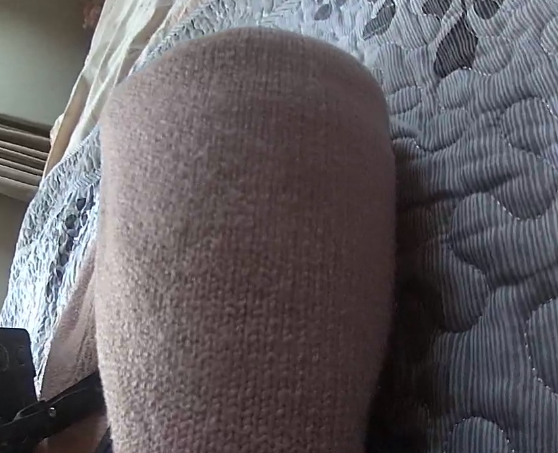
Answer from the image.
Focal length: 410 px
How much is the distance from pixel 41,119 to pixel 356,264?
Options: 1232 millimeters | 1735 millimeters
1735 millimeters
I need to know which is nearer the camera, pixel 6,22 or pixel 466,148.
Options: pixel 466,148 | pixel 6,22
pixel 466,148
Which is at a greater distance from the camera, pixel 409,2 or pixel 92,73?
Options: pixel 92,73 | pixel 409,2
pixel 92,73
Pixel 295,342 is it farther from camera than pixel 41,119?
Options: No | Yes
No
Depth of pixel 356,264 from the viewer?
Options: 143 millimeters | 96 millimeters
96 millimeters
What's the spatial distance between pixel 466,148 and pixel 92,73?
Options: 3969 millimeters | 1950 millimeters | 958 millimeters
958 millimeters
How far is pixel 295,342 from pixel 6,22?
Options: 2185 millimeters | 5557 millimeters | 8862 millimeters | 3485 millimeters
2185 millimeters
